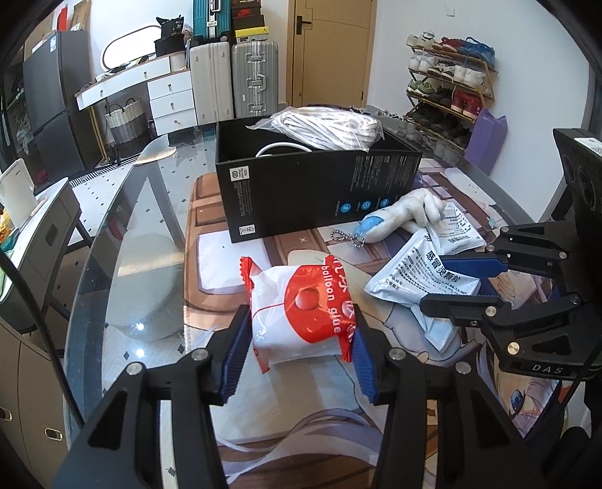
How far back from the lens is the point at [218, 283] (cm)? Return JSON.

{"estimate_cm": 16.2}

Of the point at [367, 371] and the point at [278, 178], which lies nearer to the camera? Return JSON.

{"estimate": "point at [367, 371]"}

the point at [371, 242] vs the point at [279, 155], which is further away
Return JSON.

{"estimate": "point at [371, 242]"}

Depth of the point at [349, 211] from the viewer (cm)? Return JSON.

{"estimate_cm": 20.4}

If I'm looking through this camera, how far away is the point at [355, 266] (cm)? Return JSON.

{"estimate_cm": 18.1}

